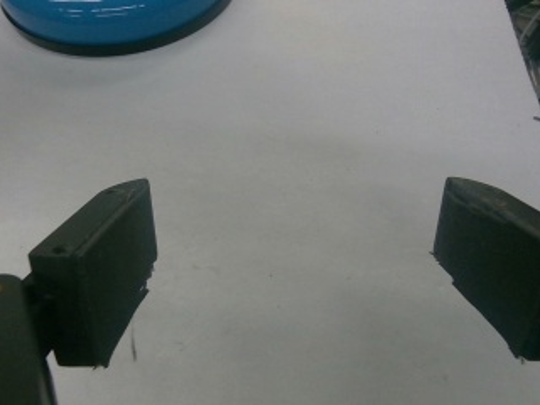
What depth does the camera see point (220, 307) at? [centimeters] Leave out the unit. 12.9
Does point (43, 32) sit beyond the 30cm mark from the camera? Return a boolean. False
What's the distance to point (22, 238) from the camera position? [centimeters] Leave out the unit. 14.4
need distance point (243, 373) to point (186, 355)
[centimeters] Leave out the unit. 2.0
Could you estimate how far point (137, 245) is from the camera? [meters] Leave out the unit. 0.087
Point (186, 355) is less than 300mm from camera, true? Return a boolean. True
